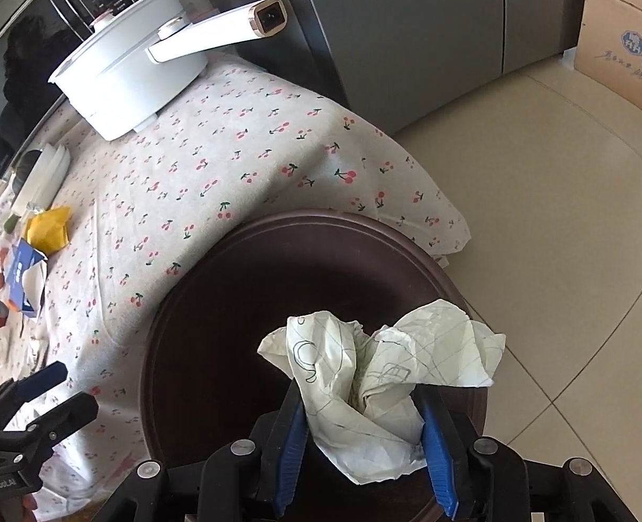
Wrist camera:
(1) How far away from the viewer does the spot at (131, 80) sit?
(1) 57.1 cm
(2) 33.9 cm
(3) 20.1 cm
(4) 96.1 cm
Solution: (2) 33.9 cm
(2) Is the spot at (545, 168) farther from the camera than the tiled floor at (599, 249)?
(1) No
(2) Yes
Solution: (2) Yes
(3) Range to the dark brown bin at (191, 355)?
(1) 27.2 cm
(2) 12.5 cm
(3) 128.9 cm
(4) 59.2 cm
Solution: (1) 27.2 cm
